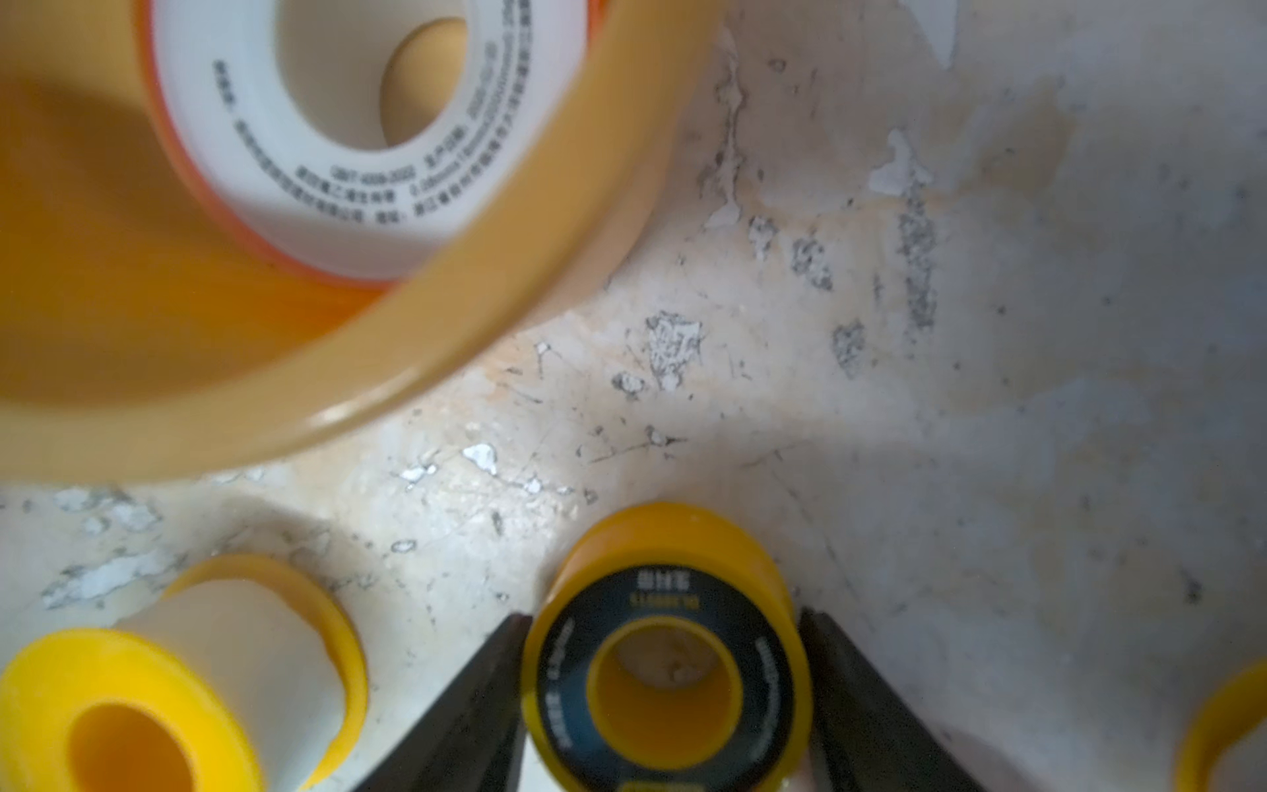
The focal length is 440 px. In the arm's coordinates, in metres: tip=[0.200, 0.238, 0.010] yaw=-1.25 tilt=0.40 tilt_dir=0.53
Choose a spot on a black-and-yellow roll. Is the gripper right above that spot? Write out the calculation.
Black-and-yellow roll: at (666, 672)
Spot straight below the gripper: (650, 637)
Offset right in the image ≈ 0.003 m
Offset up in the image ≈ -0.007 m
Image right, in the arm's axes = (cos(yaw), sin(yaw)) = (cos(-1.25), sin(-1.25)) = (0.315, -0.949)
Image up, in the arm's axes = (-sin(yaw), cos(yaw)) = (0.949, 0.315)
Move = offset right × image right + offset up × image up = 0.003 × (0.315, -0.949) + (-0.007) × (0.949, 0.315) = (-0.006, -0.005) m
Target = tip + move = (0.200, 0.238) + (-0.006, -0.005) = (0.194, 0.233) m
Distance to move = √((-0.006)² + (-0.005)²) = 0.008 m
Lined up (within 0.02 m)? 0.008 < 0.02, so yes
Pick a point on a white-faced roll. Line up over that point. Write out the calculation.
White-faced roll: at (266, 78)
Spot straight below the gripper: (650, 637)
Offset right in the image ≈ -0.057 m
Offset up in the image ≈ 0.095 m
Image right, in the arm's axes = (cos(yaw), sin(yaw)) = (cos(-1.25), sin(-1.25)) = (0.315, -0.949)
Image up, in the arm's axes = (-sin(yaw), cos(yaw)) = (0.949, 0.315)
Move = offset right × image right + offset up × image up = -0.057 × (0.315, -0.949) + 0.095 × (0.949, 0.315) = (0.072, 0.084) m
Target = tip + move = (0.200, 0.238) + (0.072, 0.084) = (0.272, 0.322) m
Distance to move = √(0.072² + 0.084²) = 0.111 m
Lined up to begin with (within 0.02 m)? 0.111 ≥ 0.02, so no
